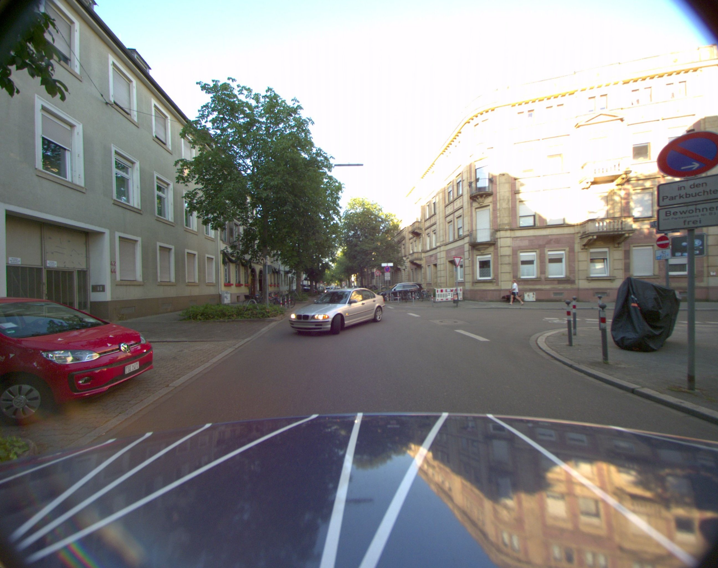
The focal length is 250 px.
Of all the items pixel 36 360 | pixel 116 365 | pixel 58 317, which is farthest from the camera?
pixel 58 317

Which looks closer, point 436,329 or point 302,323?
point 302,323

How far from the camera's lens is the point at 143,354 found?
430 centimetres

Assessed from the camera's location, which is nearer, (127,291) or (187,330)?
(187,330)

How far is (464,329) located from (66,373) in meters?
9.44

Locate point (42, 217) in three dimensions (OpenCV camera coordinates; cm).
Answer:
(-1017, -220, 806)

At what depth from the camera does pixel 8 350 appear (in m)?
3.09

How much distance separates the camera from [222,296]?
802 inches

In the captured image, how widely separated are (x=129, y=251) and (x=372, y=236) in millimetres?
26572

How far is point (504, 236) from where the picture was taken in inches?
696

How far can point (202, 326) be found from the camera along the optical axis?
10582mm

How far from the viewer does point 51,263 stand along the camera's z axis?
888cm

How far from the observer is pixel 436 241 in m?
26.2

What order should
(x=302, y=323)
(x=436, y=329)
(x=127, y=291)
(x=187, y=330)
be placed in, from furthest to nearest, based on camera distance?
(x=127, y=291) → (x=187, y=330) → (x=436, y=329) → (x=302, y=323)

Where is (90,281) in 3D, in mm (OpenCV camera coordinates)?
(-10857, -209, 10157)

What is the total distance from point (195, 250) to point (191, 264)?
101 cm

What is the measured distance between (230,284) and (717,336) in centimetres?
2578

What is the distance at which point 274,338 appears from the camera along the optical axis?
8.32m

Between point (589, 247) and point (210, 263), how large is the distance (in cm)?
2640

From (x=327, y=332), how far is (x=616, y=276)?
63.1 feet

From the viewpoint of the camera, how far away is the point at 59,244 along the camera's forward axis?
9.11 meters

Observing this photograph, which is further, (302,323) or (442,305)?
(442,305)

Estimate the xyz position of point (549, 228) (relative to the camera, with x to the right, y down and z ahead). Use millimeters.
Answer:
(12760, -3916, 17009)
